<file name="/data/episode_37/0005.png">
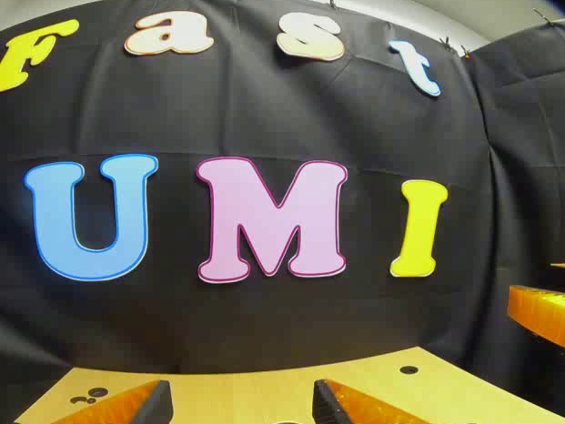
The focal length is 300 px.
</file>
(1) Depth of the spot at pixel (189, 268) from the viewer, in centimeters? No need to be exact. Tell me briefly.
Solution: It's 62 centimetres away.
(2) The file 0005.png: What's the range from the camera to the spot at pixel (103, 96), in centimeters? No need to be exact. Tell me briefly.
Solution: Somewhere near 56 centimetres.
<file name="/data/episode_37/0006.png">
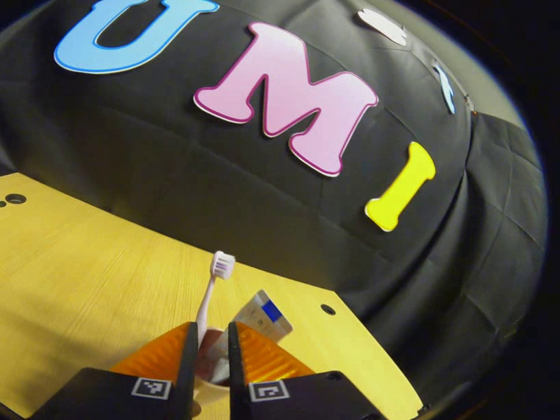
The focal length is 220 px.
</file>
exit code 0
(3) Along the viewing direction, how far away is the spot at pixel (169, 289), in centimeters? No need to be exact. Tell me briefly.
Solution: 30 centimetres or so.
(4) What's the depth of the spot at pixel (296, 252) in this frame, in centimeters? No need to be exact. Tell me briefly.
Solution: I'd say 56 centimetres.
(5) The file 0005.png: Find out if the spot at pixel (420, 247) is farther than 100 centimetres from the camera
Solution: no
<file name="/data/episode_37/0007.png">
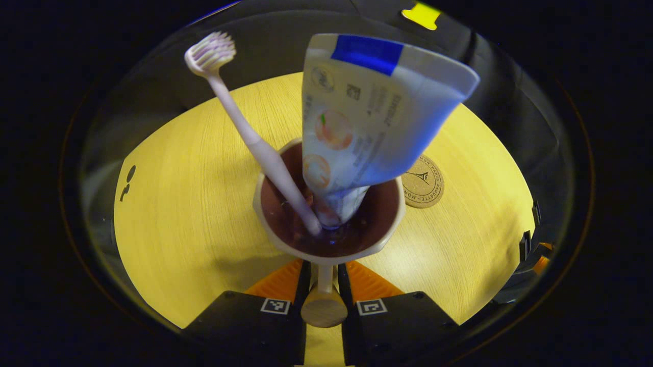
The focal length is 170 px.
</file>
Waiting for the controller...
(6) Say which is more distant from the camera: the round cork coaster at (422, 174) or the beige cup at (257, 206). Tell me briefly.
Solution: The round cork coaster is further away.
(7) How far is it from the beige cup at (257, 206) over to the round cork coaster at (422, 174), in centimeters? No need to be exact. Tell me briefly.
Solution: Just about 21 centimetres.
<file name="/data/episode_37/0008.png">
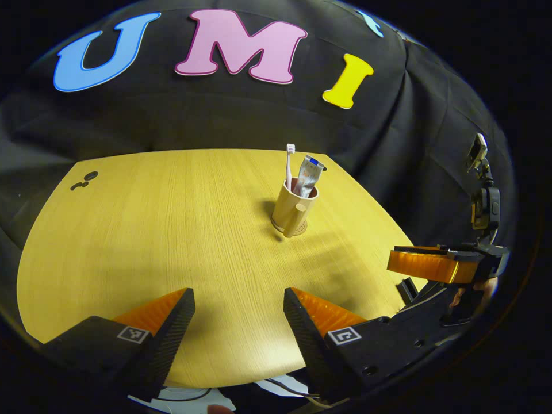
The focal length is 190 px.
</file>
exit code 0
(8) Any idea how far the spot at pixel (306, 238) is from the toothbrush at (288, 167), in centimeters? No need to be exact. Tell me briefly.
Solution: 18 centimetres or so.
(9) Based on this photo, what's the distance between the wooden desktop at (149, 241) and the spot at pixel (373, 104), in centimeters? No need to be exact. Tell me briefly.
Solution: roughly 94 centimetres
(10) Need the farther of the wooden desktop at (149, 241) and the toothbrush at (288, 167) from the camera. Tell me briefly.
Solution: The toothbrush.
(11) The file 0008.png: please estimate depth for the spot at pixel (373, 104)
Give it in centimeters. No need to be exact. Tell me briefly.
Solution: The spot at pixel (373, 104) sits about 60 centimetres away.
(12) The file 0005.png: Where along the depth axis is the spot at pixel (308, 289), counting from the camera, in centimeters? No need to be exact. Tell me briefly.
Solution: I'd estimate 69 centimetres.
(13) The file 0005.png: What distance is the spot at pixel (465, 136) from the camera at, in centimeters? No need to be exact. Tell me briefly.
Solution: It's about 79 centimetres away.
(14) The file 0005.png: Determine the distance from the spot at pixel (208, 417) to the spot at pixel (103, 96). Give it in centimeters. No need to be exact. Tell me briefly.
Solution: Roughly 87 centimetres in a straight line.
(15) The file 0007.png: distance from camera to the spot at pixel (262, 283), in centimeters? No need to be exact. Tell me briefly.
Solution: Depth: 9 centimetres.
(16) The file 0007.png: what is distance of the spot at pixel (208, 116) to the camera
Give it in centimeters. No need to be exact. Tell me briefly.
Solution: The camera is 25 centimetres from the spot at pixel (208, 116).
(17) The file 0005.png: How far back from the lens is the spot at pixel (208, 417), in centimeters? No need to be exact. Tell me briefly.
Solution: It's 45 centimetres away.
